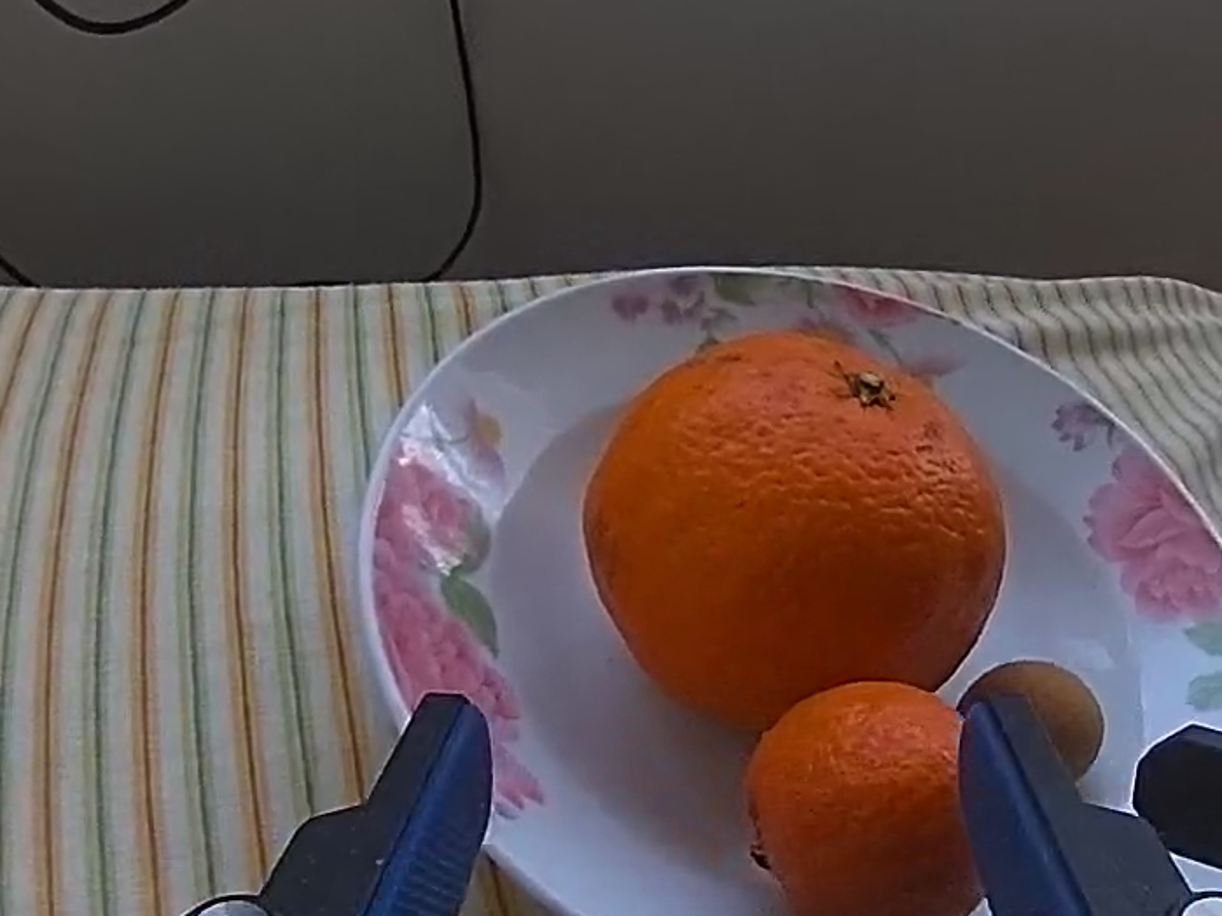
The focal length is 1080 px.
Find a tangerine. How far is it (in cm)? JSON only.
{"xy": [791, 513], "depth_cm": 16.1}
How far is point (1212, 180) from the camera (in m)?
0.62
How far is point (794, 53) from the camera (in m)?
0.48
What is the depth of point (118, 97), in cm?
38.6
